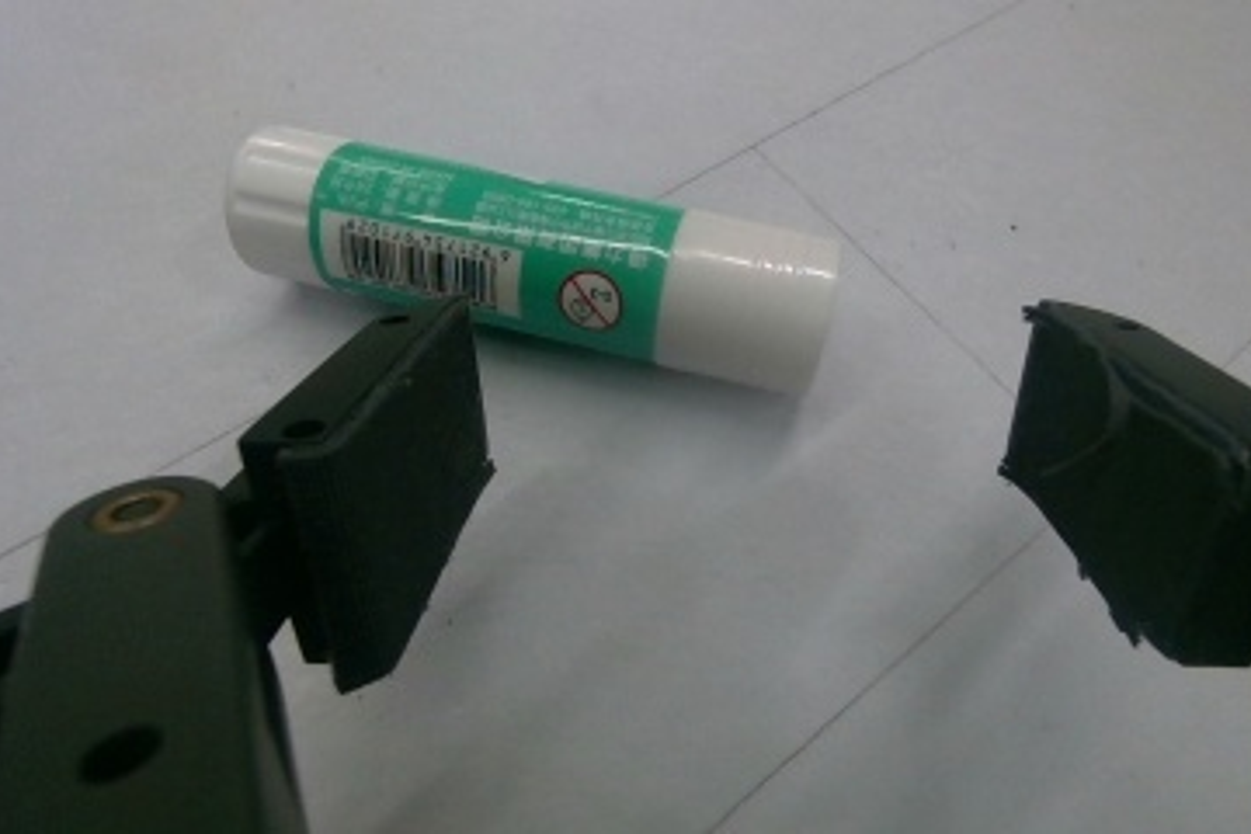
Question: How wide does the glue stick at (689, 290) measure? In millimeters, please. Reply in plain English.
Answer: To grasp the glue stick at (689, 290), the gripper must open about 23 mm.

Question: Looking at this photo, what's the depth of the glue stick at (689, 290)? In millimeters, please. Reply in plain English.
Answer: Along the camera's viewing axis, the glue stick at (689, 290) is 116 mm out.

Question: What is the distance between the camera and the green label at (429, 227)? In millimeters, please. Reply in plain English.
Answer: In this image, the depth of the green label at (429, 227) is roughly 116 mm.

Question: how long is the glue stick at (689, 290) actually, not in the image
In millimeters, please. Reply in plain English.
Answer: In real life, the glue stick at (689, 290) is about 97 mm long.

